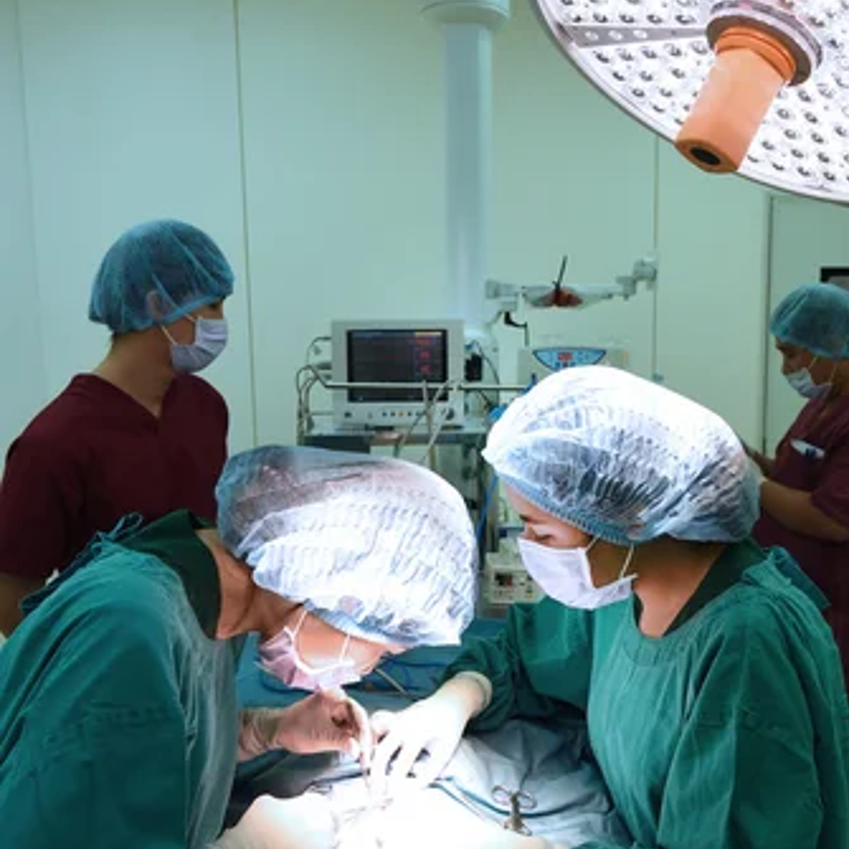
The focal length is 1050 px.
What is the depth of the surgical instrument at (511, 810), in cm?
152.3
